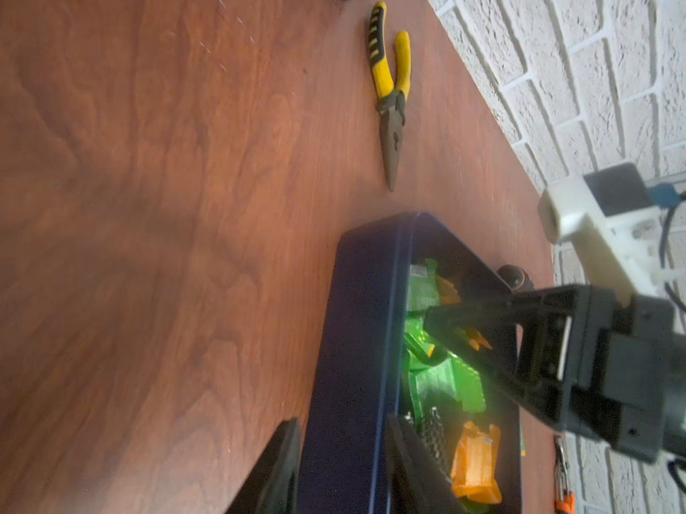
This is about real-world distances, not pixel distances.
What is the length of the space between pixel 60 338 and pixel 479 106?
559 mm

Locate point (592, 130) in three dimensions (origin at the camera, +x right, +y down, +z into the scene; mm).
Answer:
(502, -238, 575)

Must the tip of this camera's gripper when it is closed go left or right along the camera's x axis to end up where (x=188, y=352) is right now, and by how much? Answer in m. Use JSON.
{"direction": "left", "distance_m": 0.071}

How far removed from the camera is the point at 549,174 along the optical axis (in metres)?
0.682

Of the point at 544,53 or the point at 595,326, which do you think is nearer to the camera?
the point at 595,326

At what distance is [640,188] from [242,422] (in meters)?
0.268

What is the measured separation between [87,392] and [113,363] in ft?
0.037

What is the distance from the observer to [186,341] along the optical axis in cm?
13.1

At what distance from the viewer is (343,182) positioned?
216mm

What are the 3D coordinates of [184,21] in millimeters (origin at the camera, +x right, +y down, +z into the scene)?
(-82, -115, 153)

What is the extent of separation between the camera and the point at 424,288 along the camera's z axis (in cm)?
22.8

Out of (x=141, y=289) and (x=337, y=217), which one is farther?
(x=337, y=217)

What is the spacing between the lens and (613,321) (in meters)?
0.151

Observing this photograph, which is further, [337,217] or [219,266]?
[337,217]

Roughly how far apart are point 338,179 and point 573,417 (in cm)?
19.3

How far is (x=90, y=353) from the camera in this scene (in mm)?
109

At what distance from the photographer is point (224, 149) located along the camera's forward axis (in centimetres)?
15.7

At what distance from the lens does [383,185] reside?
251 mm

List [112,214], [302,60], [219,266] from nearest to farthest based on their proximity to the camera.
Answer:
[112,214] → [219,266] → [302,60]

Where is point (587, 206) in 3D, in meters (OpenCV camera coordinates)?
(0.156, -0.030, 0.181)

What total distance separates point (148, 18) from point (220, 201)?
86 mm

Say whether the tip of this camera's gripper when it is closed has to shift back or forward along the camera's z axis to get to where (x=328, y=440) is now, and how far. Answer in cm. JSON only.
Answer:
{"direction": "forward", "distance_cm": 5.9}

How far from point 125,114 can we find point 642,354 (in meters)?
0.261

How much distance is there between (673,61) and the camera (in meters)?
0.458

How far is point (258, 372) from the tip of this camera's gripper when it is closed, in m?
0.073

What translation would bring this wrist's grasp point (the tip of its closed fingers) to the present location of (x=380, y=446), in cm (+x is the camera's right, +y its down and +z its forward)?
(1.6, 3.1, 3.8)

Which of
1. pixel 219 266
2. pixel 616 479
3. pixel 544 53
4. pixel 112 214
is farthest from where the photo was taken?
pixel 616 479
